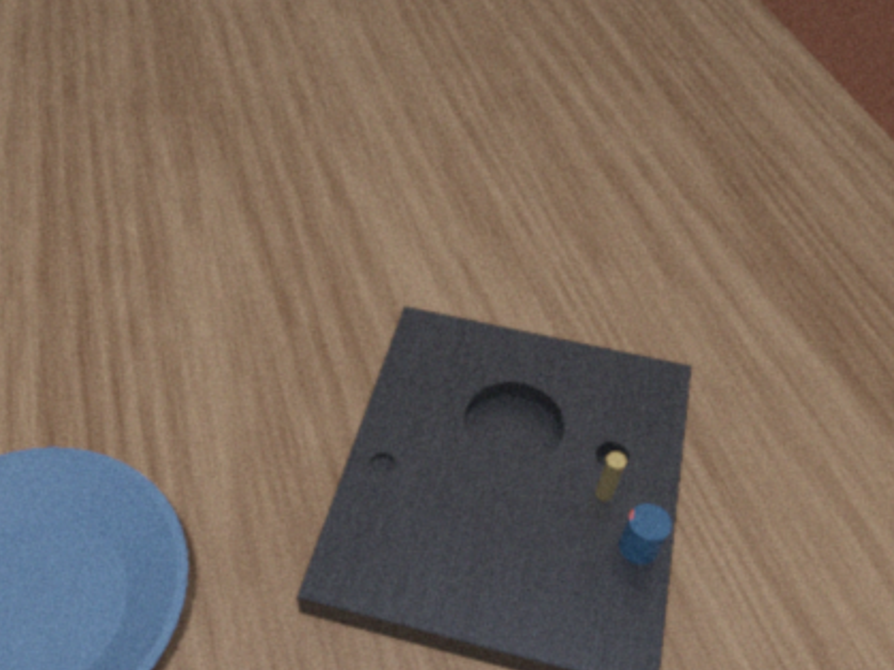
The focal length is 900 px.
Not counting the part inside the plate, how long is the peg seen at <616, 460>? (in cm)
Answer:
About 3 centimetres.
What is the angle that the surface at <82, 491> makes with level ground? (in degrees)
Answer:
About 34°.
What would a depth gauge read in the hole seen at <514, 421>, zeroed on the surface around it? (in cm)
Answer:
About 1 centimetre.
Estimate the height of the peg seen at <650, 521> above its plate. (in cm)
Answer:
About 2 centimetres.
